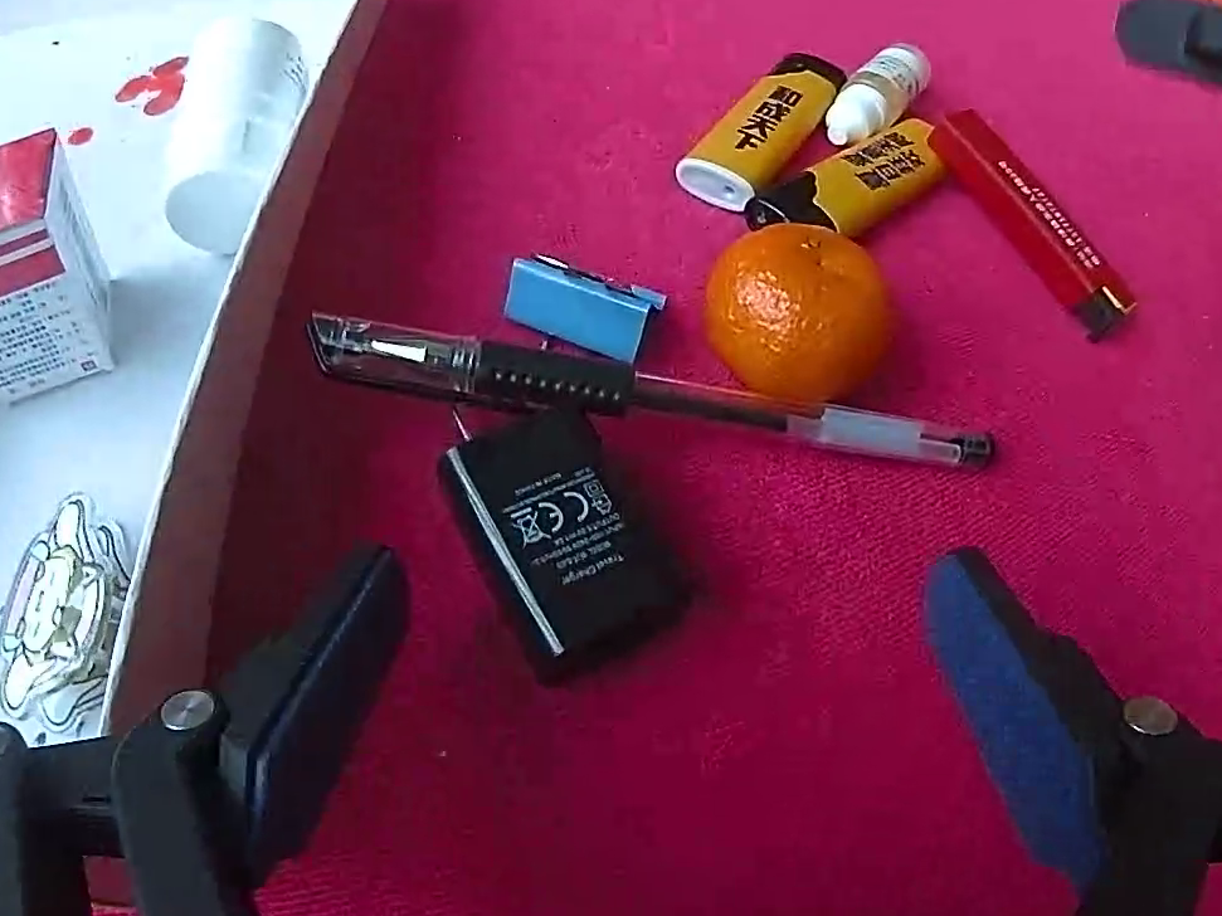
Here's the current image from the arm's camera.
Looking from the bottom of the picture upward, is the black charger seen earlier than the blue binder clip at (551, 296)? yes
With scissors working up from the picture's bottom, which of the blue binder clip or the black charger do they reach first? the black charger
